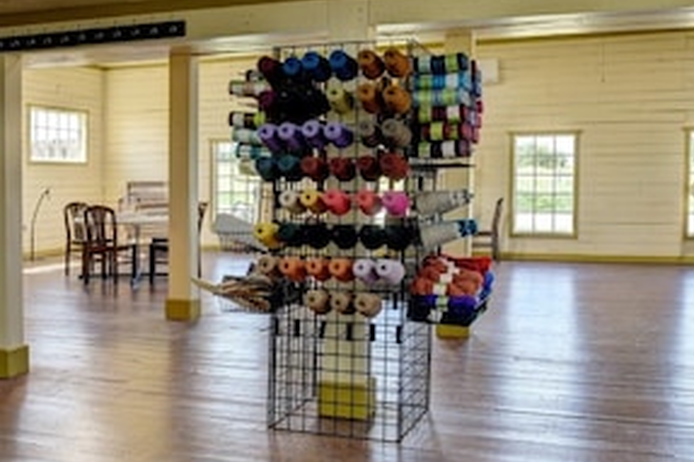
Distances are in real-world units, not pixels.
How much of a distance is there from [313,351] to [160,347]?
200cm

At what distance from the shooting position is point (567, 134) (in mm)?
13130

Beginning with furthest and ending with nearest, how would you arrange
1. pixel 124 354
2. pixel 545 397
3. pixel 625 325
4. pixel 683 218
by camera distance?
pixel 683 218, pixel 625 325, pixel 124 354, pixel 545 397

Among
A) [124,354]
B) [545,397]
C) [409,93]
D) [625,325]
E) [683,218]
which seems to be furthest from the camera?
[683,218]

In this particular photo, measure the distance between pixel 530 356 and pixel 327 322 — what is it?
7.16 ft

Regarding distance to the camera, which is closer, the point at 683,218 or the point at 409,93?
the point at 409,93

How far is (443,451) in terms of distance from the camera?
13.3 ft

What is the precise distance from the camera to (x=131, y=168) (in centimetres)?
1453

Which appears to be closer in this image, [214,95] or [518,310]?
[518,310]

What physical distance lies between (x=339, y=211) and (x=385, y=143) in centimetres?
36

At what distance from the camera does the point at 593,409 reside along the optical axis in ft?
15.8

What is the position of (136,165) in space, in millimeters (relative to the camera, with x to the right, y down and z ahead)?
(-3379, -1042, 14506)

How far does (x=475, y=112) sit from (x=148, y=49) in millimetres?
2249

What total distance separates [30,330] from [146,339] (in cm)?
104

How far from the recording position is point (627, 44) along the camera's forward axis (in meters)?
12.8

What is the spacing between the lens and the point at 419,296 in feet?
12.8

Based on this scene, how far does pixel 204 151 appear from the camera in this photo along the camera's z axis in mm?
14579

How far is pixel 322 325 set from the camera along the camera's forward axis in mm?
4490

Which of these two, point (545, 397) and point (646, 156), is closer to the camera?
point (545, 397)

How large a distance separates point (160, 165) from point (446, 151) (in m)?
10.9

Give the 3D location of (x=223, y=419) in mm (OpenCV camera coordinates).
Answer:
(-616, 936, 4482)

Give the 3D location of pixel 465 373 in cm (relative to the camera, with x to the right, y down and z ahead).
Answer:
(71, 88, 568)

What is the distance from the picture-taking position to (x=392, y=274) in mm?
3866
